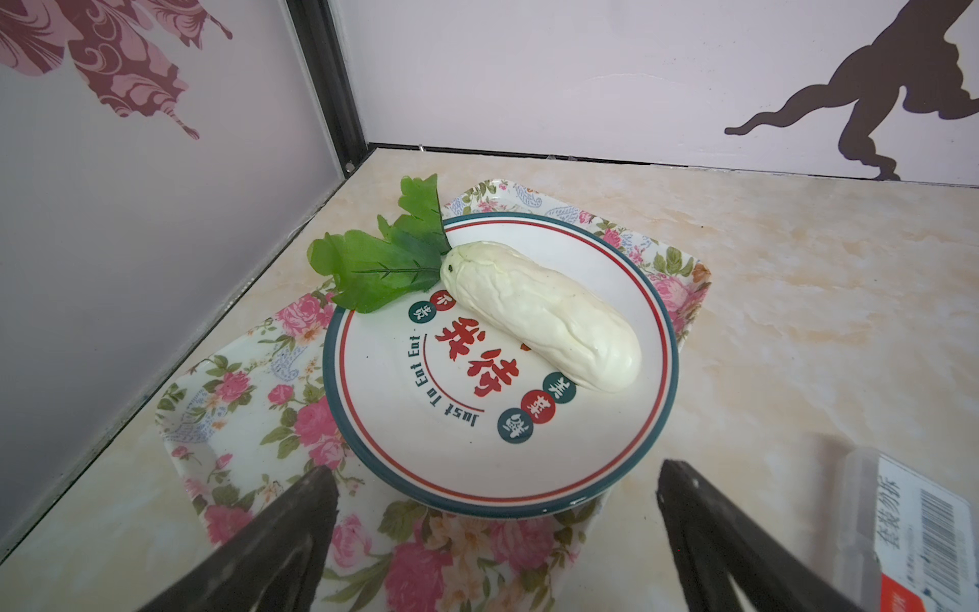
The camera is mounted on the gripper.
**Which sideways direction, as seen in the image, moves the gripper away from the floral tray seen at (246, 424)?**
right

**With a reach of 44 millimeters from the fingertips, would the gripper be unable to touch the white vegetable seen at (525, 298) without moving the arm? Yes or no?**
yes

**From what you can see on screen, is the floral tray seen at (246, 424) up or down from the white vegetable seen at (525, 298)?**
down

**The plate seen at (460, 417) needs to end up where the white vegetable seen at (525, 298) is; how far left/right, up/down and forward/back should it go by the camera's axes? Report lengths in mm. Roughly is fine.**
34 millimeters right, 58 millimeters up, 2 millimeters back

